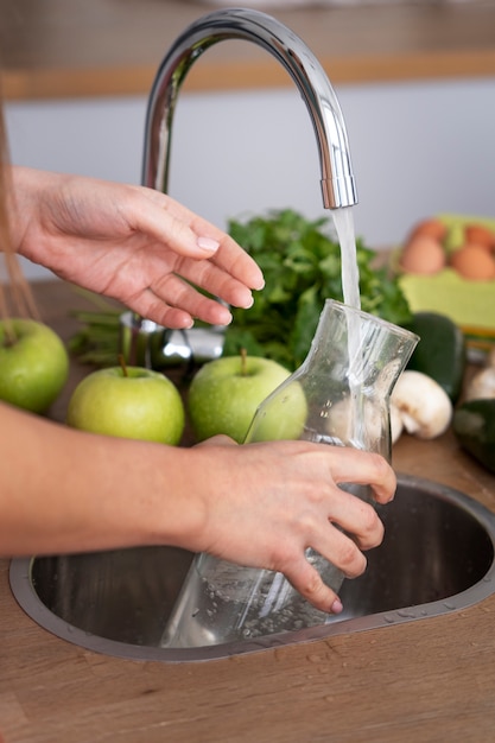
1. If I'm looking through this camera, how far away is the clear glass pitcher near (312, 416), in meters? A rough figure will do. Number only.
1.1
2. Does the white mushroom near (421, 405) fall at a range of less than 0.6 m from the camera? True or false?
False
3. If you measured straight from the white mushroom near (421, 405) to the chrome faucet near (157, 154) with a ruler, what would you get, in meters? A rough figure will do. Number only.
0.3
